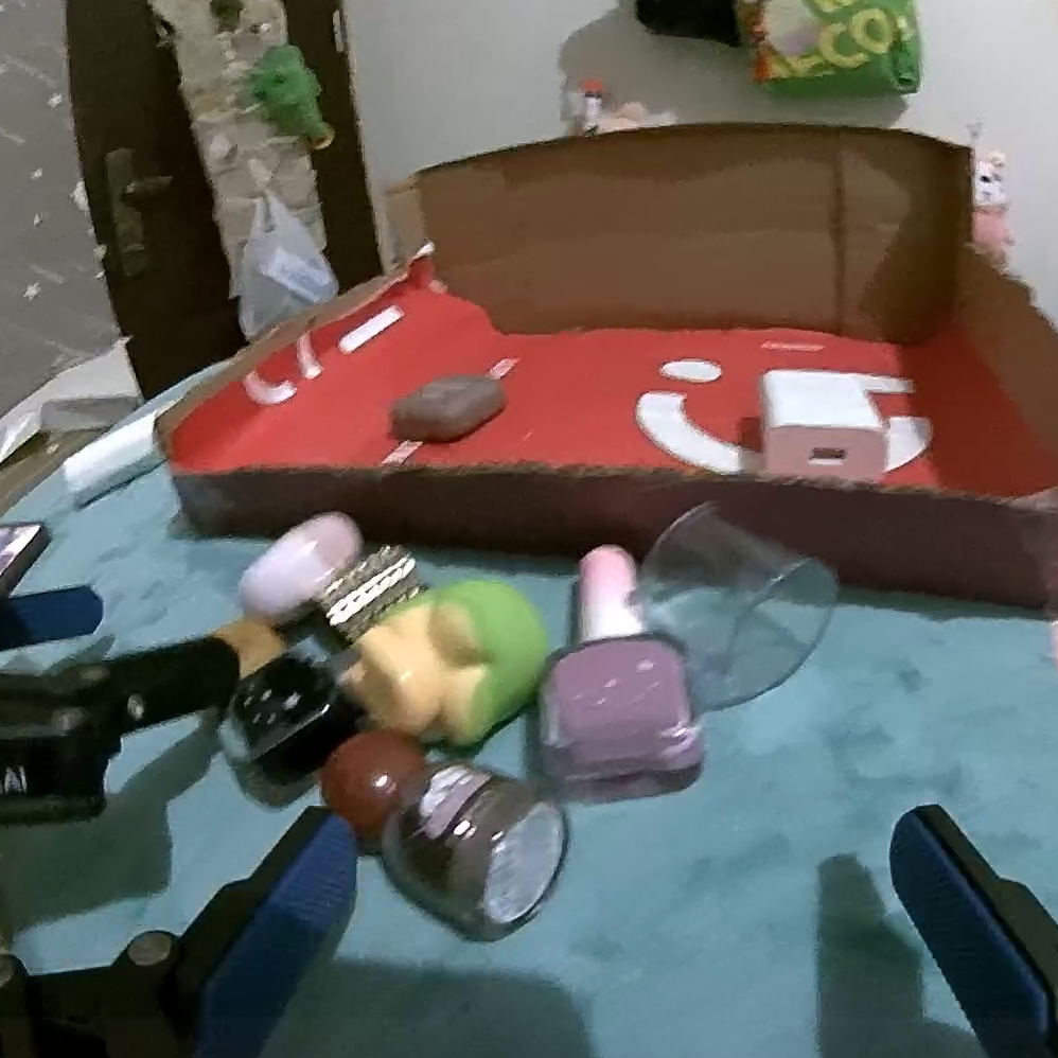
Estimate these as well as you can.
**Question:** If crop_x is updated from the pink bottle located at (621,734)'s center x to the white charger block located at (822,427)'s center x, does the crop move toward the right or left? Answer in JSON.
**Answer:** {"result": "right"}

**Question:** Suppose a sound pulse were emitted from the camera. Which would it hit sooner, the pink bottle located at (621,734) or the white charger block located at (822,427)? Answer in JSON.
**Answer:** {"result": "the pink bottle"}

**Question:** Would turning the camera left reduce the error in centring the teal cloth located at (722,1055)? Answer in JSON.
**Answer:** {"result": "no"}

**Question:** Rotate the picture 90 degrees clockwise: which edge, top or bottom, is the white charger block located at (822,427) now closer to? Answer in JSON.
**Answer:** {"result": "bottom"}

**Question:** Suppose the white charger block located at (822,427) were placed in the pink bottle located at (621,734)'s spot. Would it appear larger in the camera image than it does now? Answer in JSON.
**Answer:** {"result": "yes"}

